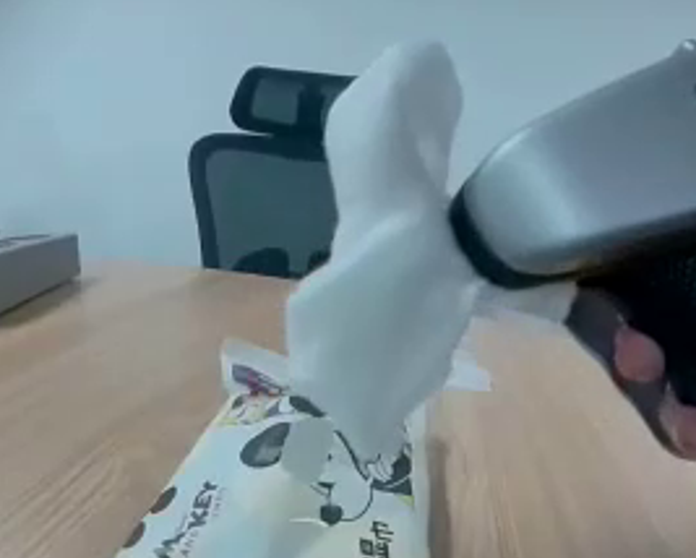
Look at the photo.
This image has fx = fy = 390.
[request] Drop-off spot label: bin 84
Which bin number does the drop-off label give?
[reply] The label gives bin 84.
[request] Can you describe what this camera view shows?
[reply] A silver and black gripper is holding a thin white sheet above a soft printed pack with cartoon artwork. The pack lies on a wooden table, with a grey object at the left edge. Behind the table there is an office chair in front of a plain pale wall.
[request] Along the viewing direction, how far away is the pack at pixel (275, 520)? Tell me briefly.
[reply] The pack at pixel (275, 520) has a depth from the camera of 4.0 inches.
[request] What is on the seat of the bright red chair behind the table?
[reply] The chair behind the table is black rather than red, and its seat isn't in view.
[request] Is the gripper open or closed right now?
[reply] It looks closed, pinching the white sheet.
